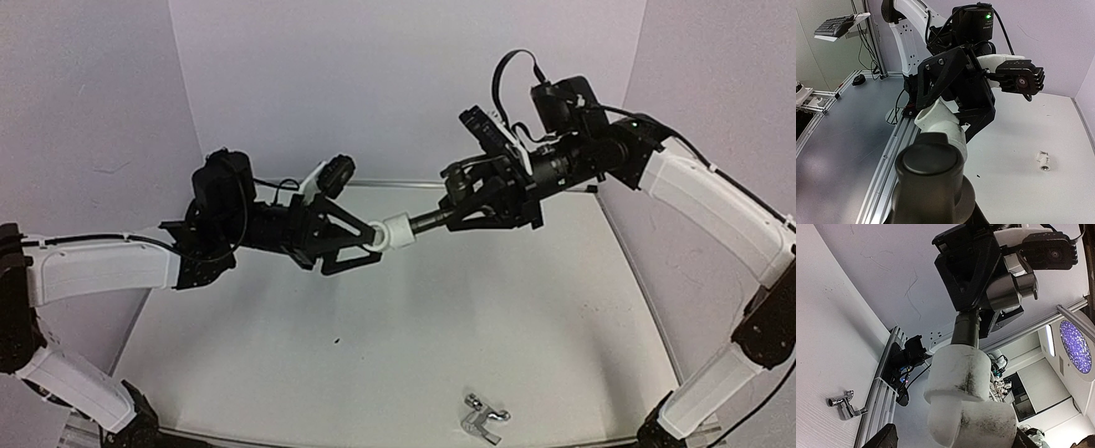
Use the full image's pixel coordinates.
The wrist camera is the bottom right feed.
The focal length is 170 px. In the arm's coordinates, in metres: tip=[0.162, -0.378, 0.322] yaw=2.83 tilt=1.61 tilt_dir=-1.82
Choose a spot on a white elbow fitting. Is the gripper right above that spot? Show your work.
White elbow fitting: at (967, 402)
Where the gripper would land: (952, 431)
Gap right in the picture ≈ -0.019 m, after correcting for the viewing angle (in raw pixels, the point is right of the landing spot)
Gap up in the picture ≈ -0.003 m
Picture right, in the arm's axes = (cos(yaw), sin(yaw)) = (cos(2.83), sin(2.83)) = (-0.952, 0.307)
Picture up, in the arm's axes = (-sin(yaw), cos(yaw)) = (-0.307, -0.952)
Move = gap right * picture right + gap up * picture up = -0.019 * (-0.952, 0.307) + (-0.003) * (-0.307, -0.952) = (0.019, -0.003) m
Target = tip + move = (0.162, -0.378) + (0.019, -0.003) = (0.181, -0.381) m
Distance to move = sqrt(0.019^2 + (-0.003)^2) = 0.019 m
Lined up (within 0.02 m)? 0.019 < 0.02, so yes
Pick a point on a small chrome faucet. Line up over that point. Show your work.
Small chrome faucet: at (844, 405)
Where the gripper would land: (952, 431)
Gap right in the picture ≈ 0.025 m, after correcting for the viewing angle (in raw pixels, the point is left of the landing spot)
Gap up in the picture ≈ 0.181 m
Picture right, in the arm's axes = (cos(yaw), sin(yaw)) = (cos(2.83), sin(2.83)) = (-0.952, 0.307)
Picture up, in the arm's axes = (-sin(yaw), cos(yaw)) = (-0.307, -0.952)
Move = gap right * picture right + gap up * picture up = 0.025 * (-0.952, 0.307) + 0.181 * (-0.307, -0.952) = (-0.079, -0.165) m
Target = tip + move = (0.162, -0.378) + (-0.079, -0.165) = (0.083, -0.543) m
Distance to move = sqrt((-0.079)^2 + (-0.165)^2) = 0.183 m
Already lined up (within 0.02 m)? 0.183 >= 0.02, so no
